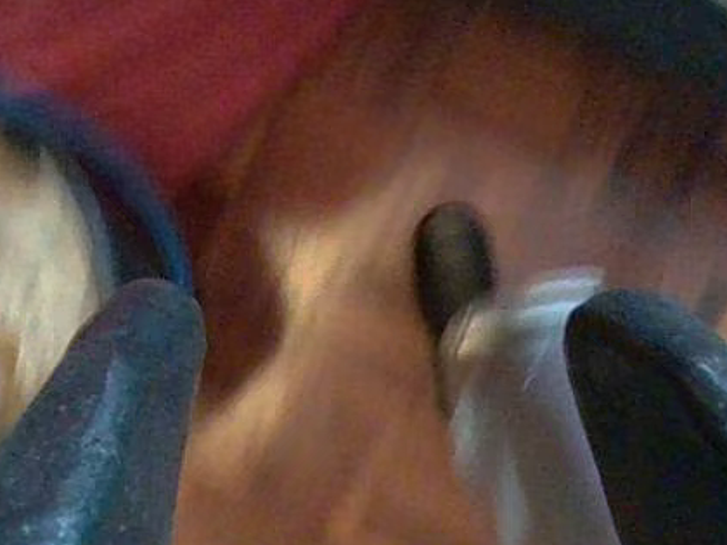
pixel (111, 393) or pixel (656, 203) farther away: pixel (656, 203)
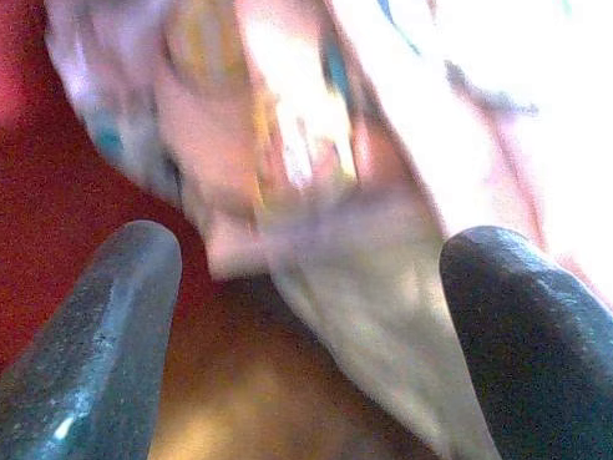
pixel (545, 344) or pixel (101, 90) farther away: pixel (101, 90)
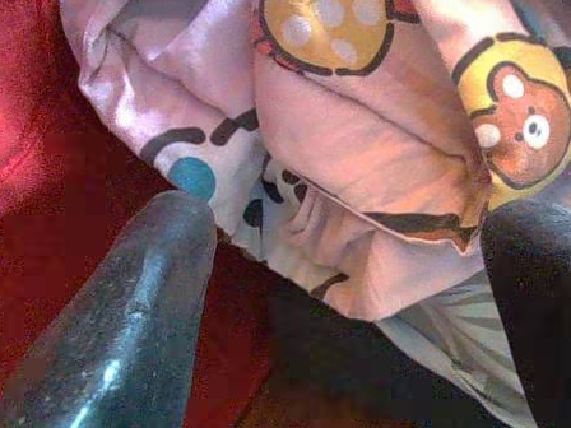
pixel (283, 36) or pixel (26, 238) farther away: pixel (26, 238)
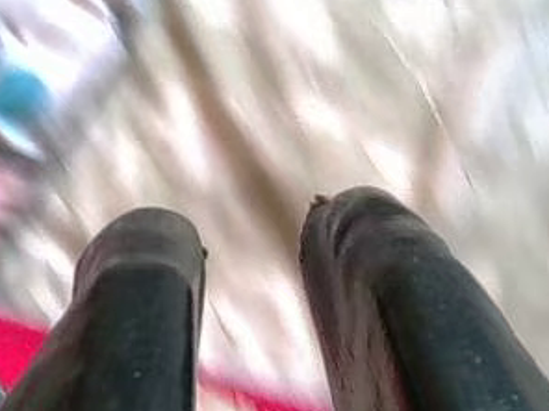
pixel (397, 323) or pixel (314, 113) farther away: pixel (314, 113)
